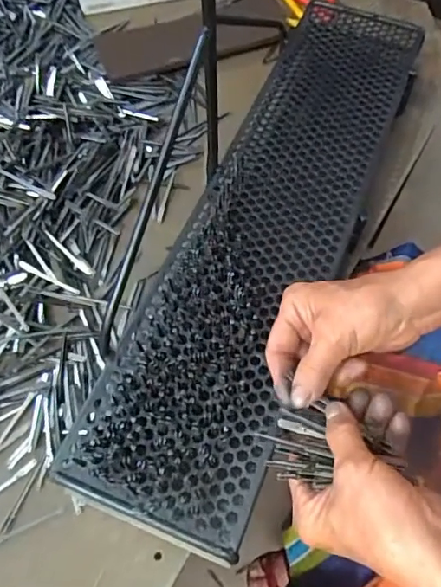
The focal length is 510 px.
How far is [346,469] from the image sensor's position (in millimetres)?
298

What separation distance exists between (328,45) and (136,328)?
407 millimetres

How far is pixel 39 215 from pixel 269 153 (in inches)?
9.69

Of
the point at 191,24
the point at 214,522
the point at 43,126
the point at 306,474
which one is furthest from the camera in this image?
the point at 191,24

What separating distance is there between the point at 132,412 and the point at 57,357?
0.422 ft

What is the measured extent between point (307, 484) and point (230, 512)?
0.068 metres

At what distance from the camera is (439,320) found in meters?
0.339

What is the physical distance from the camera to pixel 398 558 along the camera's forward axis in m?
0.265

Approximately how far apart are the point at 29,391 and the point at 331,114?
1.341 ft

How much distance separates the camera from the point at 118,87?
2.135 feet

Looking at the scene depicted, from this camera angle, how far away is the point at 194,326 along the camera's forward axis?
42.1 cm

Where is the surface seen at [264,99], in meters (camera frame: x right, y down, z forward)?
(0.049, -0.213, 0.556)

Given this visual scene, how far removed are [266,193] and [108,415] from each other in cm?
24.9

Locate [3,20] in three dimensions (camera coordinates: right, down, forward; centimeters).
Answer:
(-30.7, -38.9, 73.7)

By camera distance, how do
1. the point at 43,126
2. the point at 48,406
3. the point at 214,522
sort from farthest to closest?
the point at 43,126 > the point at 48,406 > the point at 214,522

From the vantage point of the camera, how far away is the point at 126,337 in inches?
16.65

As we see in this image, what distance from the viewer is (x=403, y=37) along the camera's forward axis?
23.17 inches

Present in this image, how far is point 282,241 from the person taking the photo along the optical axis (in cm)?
46.2

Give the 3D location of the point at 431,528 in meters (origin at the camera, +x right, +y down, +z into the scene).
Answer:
(0.113, 0.125, 0.269)

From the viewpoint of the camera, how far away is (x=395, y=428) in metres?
0.342

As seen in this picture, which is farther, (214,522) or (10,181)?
(10,181)

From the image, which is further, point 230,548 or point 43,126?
point 43,126

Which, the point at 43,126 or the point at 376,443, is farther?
the point at 43,126
